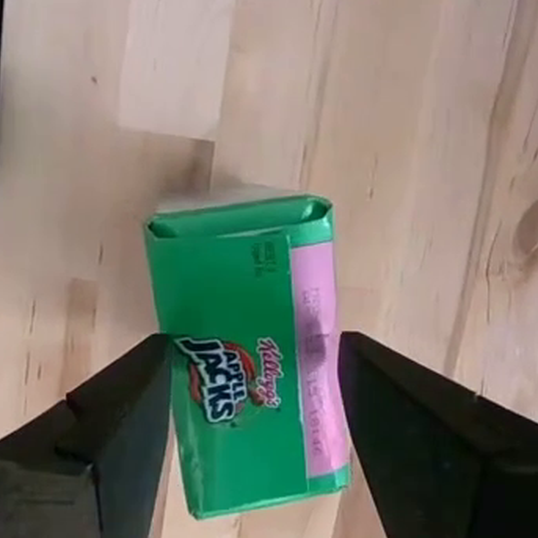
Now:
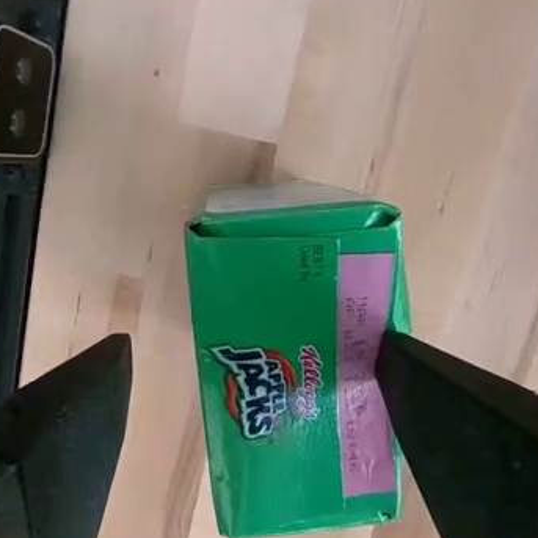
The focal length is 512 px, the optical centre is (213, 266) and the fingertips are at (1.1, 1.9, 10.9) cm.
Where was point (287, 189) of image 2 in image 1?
[227, 187]
